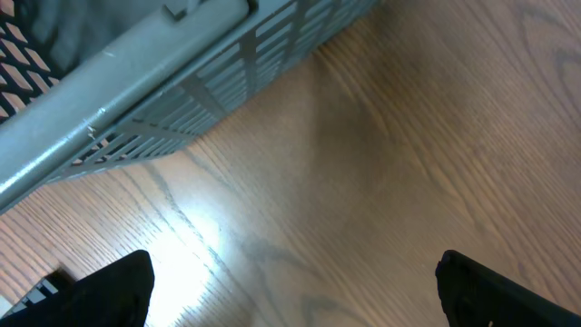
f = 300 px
Question: Determine the axial distance between the fingertips and the grey basket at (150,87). In cm, please.
Answer: 1.2 centimeters

Question: Is the target, the grey basket, left or right of where the fingers are?
A. right B. left
Answer: B

Question: Looking through the gripper camera, what's the vertical distance between the gripper's aim line and the grey basket?
A. up by 5.5 centimeters B. down by 5.5 centimeters
Answer: A

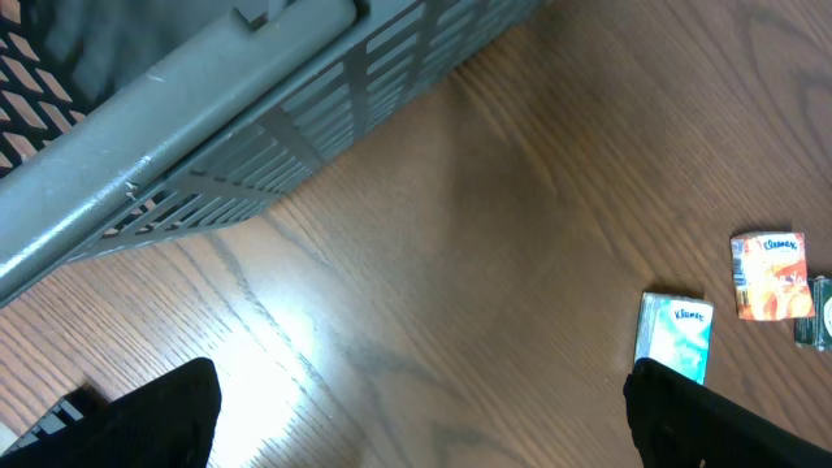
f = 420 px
Question: Determine the axial distance between the fingertips and the pale green packet.
A. 45.3 centimeters B. 20.9 centimeters
Answer: B

Question: Is the target, the pale green packet, left or right of where the fingers are?
A. right B. left
Answer: A

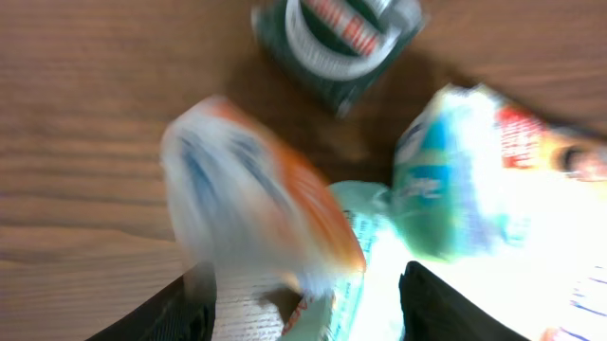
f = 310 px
Question: Determine the axial distance between the fingertips and the packet at (336,41).
A. 5.5 centimeters B. 8.7 centimeters
Answer: B

Question: Is the target, the packet at (336,41), left or right of where the fingers are?
A. right B. left
Answer: A

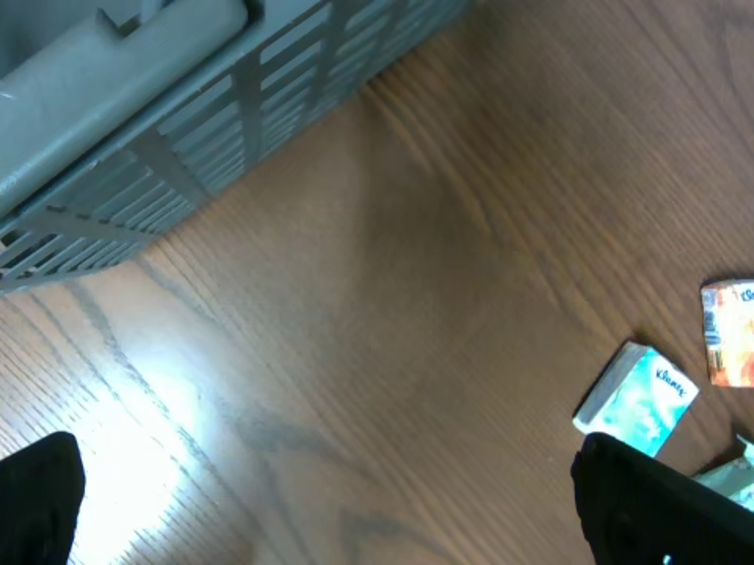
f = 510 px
Question: Determine the axial distance between the fingertips and the small Kleenex pack at (640,399).
A. 20.6 centimeters B. 12.1 centimeters
Answer: A

Question: Is the target, the snack bag at (748,305), left or right of where the fingers are?
A. left B. right
Answer: B

